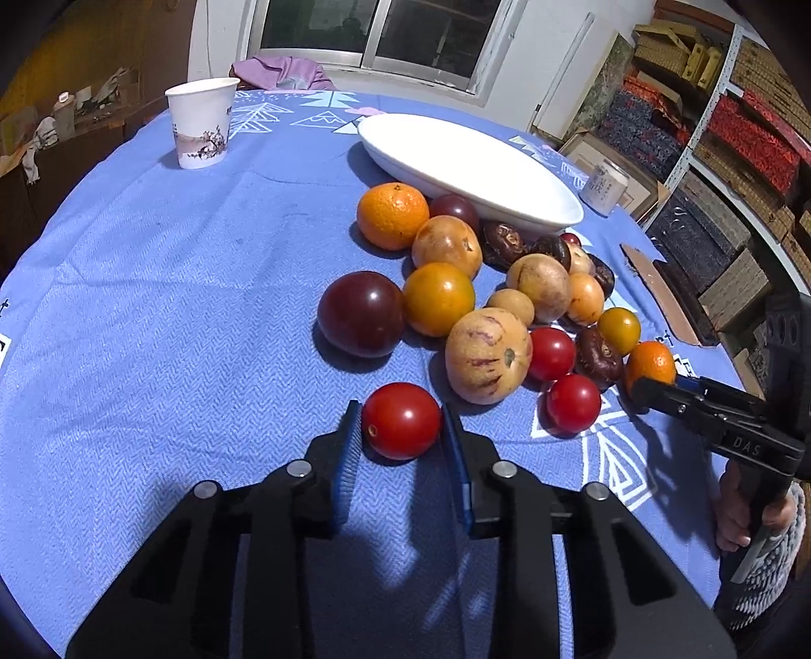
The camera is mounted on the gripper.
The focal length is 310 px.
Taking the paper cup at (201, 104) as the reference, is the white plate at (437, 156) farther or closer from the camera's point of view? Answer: farther
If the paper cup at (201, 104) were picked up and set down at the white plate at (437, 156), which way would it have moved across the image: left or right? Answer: right
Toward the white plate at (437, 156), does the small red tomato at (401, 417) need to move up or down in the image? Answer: up
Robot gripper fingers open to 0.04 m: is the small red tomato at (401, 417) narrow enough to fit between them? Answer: yes
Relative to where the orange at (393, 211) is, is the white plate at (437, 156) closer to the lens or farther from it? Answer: farther
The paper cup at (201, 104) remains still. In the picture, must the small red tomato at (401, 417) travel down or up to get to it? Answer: up
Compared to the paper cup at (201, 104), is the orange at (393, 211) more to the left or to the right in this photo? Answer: right
